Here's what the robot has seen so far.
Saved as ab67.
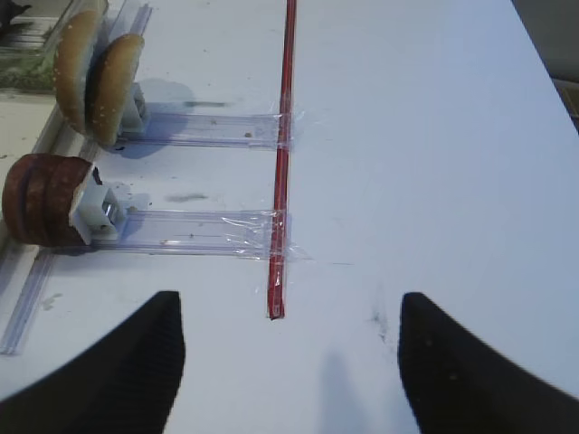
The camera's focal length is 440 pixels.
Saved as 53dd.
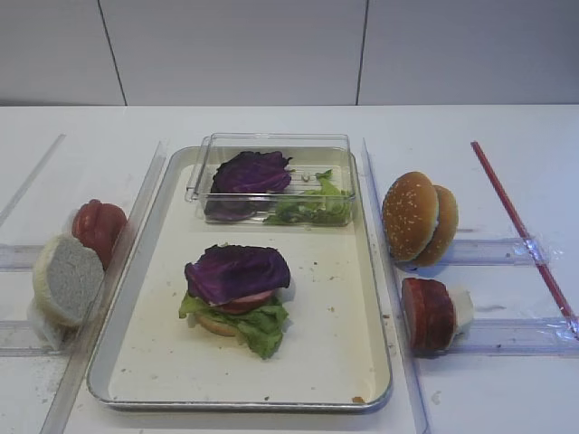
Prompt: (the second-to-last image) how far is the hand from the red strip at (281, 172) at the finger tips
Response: About 26.1 centimeters.

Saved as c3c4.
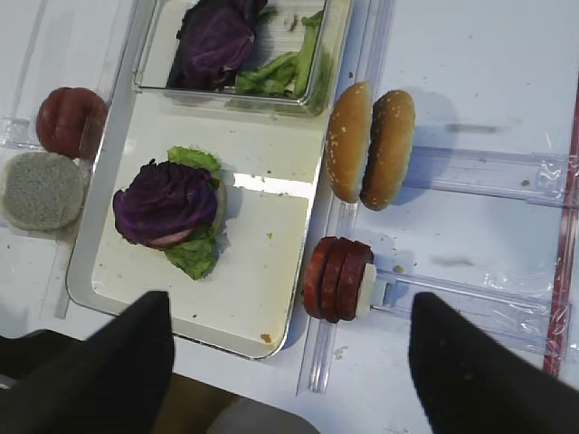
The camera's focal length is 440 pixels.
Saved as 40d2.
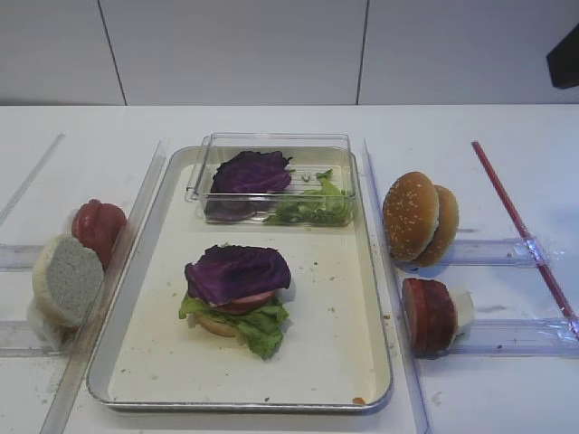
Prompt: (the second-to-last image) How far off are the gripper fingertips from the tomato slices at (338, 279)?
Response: About 20.9 centimeters.

